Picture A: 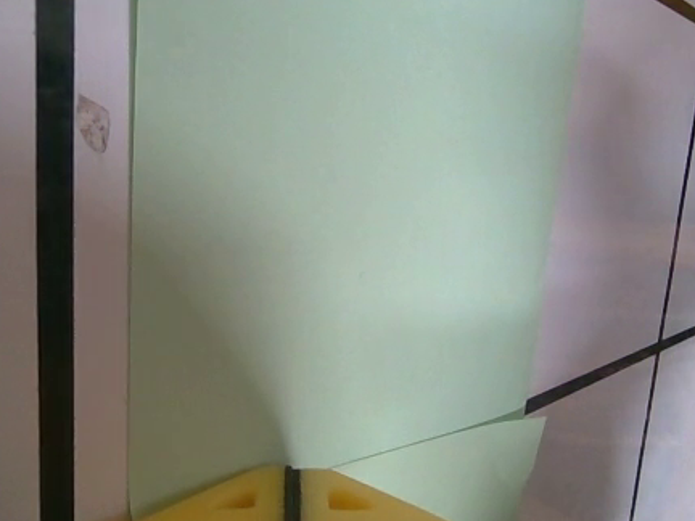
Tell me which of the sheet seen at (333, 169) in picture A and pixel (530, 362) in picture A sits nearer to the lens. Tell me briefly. The sheet seen at (333, 169) in picture A is the nearer one.
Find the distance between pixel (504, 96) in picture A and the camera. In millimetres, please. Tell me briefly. Looks like 123 millimetres.
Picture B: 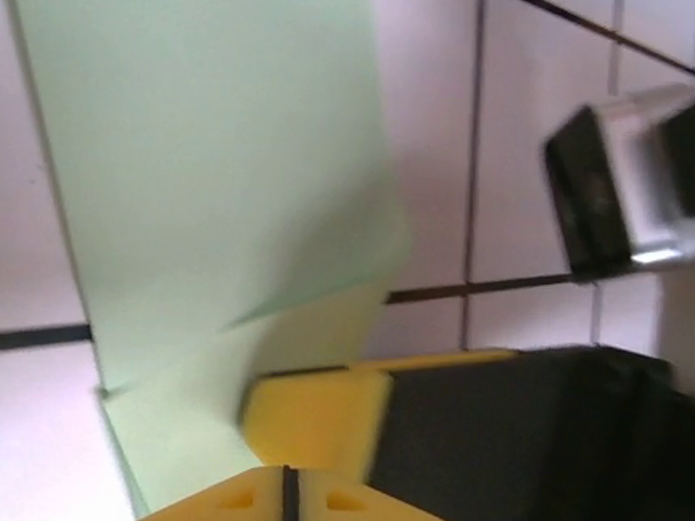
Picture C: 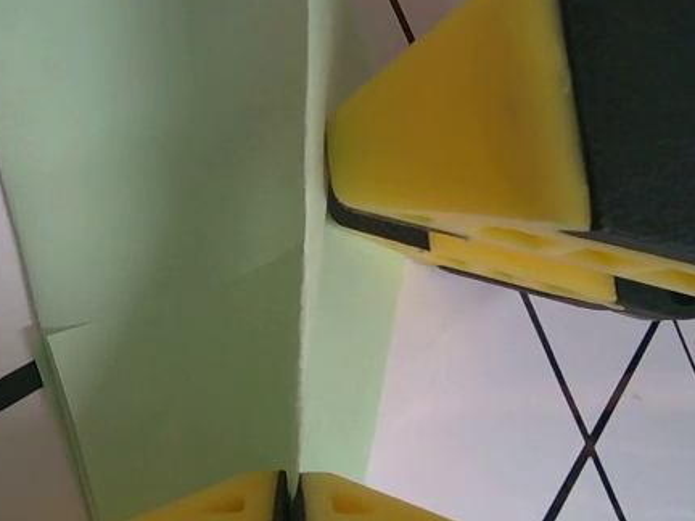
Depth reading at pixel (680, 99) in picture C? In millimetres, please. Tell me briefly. I'd estimate 72 millimetres.
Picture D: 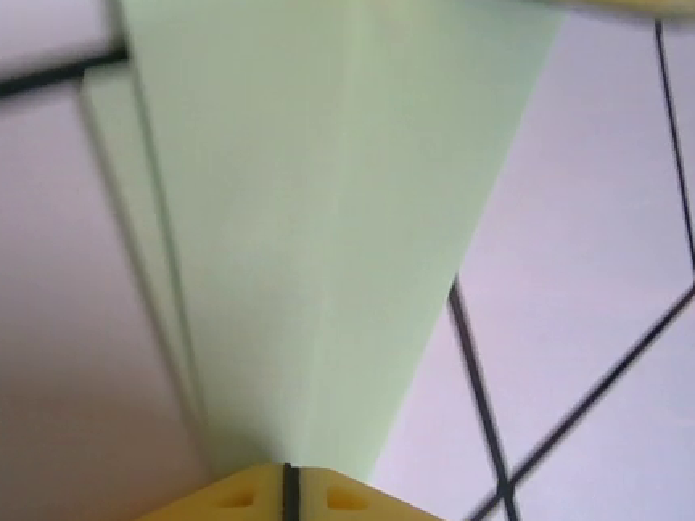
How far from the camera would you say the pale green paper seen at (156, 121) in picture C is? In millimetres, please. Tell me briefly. Maybe 114 millimetres.
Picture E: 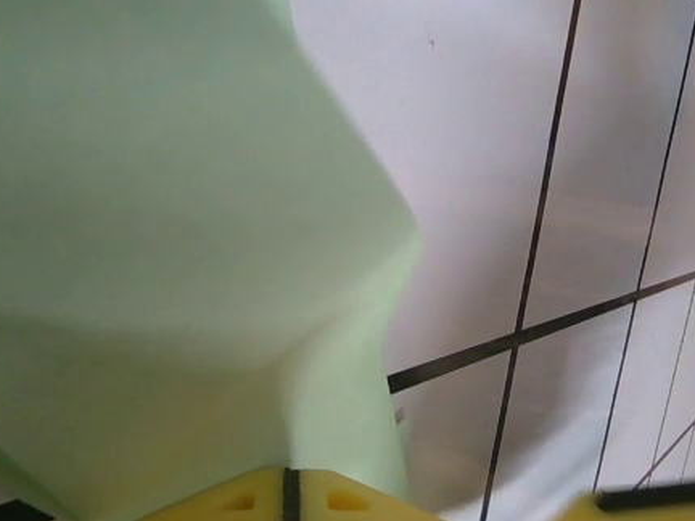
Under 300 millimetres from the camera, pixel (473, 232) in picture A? yes
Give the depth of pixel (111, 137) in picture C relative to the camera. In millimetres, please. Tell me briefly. I'd estimate 106 millimetres.
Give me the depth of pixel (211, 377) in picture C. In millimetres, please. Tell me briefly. That's 109 millimetres.
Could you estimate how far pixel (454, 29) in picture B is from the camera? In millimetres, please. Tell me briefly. Estimated at 200 millimetres.
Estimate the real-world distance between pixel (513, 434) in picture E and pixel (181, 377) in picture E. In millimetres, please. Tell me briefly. I get 116 millimetres.
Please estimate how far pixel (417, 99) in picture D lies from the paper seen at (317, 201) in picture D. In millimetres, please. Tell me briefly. Best guess: 29 millimetres.
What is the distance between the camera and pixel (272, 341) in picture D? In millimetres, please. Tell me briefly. Estimated at 95 millimetres.
